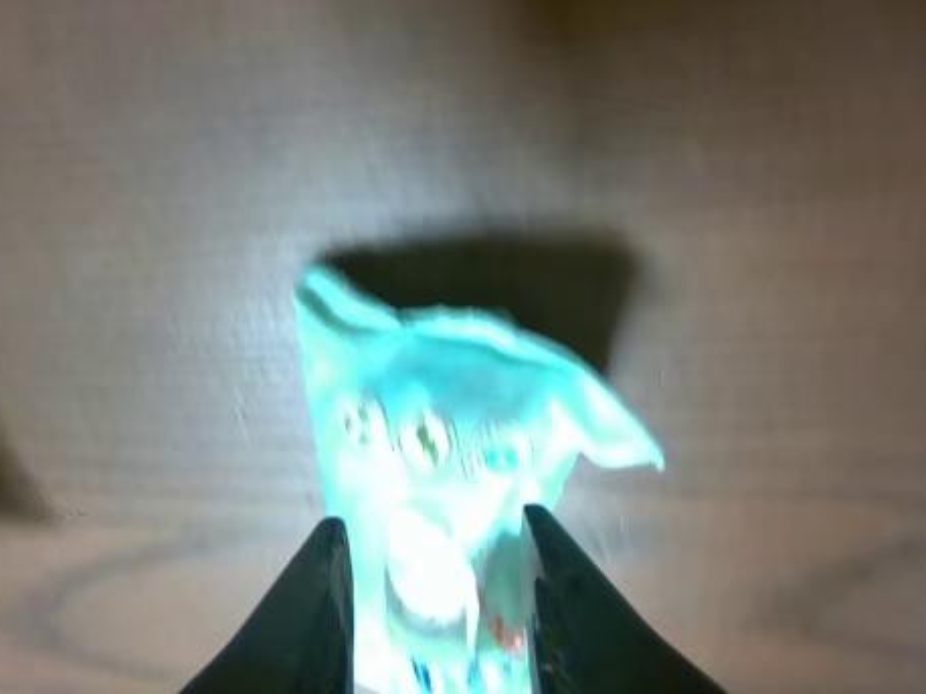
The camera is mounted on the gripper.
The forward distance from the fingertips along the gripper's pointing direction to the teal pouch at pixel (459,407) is 35 mm.
